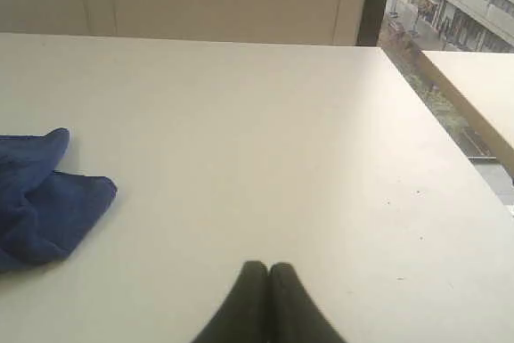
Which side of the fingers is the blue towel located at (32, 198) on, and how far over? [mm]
Left: 180 mm.
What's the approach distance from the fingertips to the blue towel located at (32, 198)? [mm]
About 220 mm.
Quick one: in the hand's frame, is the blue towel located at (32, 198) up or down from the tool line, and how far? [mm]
Down: 63 mm.
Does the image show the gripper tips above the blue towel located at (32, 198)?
No.
